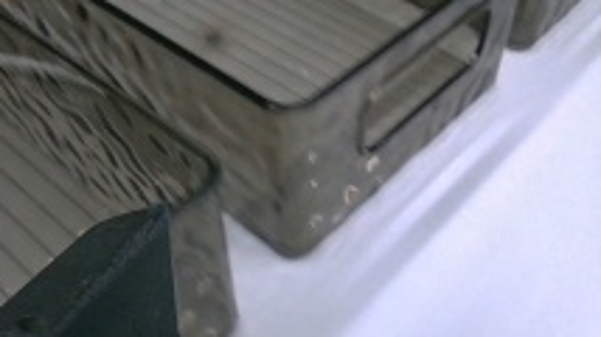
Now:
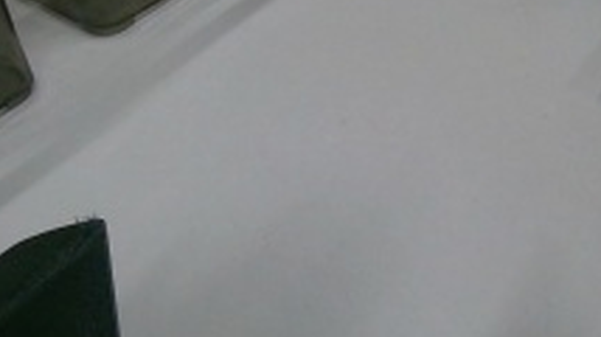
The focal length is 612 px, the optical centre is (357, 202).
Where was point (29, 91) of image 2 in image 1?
[233, 328]
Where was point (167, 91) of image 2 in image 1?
[357, 332]
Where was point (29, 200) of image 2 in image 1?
out of view
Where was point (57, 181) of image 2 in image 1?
out of view
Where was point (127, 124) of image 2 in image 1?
out of view
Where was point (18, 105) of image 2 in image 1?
out of view
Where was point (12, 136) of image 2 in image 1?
out of view
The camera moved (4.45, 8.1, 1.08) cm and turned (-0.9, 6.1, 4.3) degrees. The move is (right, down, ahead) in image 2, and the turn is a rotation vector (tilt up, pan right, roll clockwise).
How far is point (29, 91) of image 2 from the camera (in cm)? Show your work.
In image 1: (233, 328)
Lens distortion: small
Corrected for the turn = (233, 328) rotated by (0.9, -6.1, -4.3) degrees = (174, 333)
Parallax in y = 333 - 91 = 242 px
Pixels from centre = 333 - 202 = 131 px
Depth = (focal length * move down - pixels from centre * move ahead) / parallax = (612 * 8.1 - 131 * 1.08) / 242 = (4957.2 - 141.48) / 242 = 4815.72 / 242 = 19.9 cm
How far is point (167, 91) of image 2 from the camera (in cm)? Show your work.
In image 1: (357, 332)
Lens distortion: small
Corrected for the turn = (357, 332) rotated by (0.9, -6.1, -4.3) degrees = (301, 325)
Parallax in y = 325 - 91 = 234 px
Pixels from centre = 325 - 202 = 123 px
Depth = (focal length * move down - pixels from centre * move ahead) / parallax = (612 * 8.1 - 123 * 1.08) / 234 = (4957.2 - 132.84) / 234 = 4824.36 / 234 = 20.6 cm
